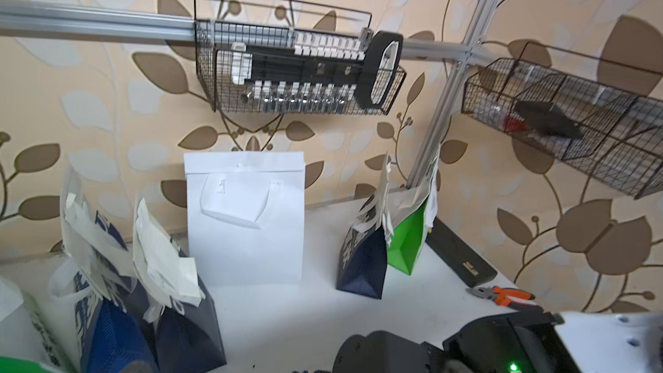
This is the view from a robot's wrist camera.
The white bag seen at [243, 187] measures 22.4 cm across.
